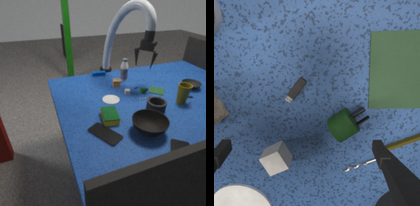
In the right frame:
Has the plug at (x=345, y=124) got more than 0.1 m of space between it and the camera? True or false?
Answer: True
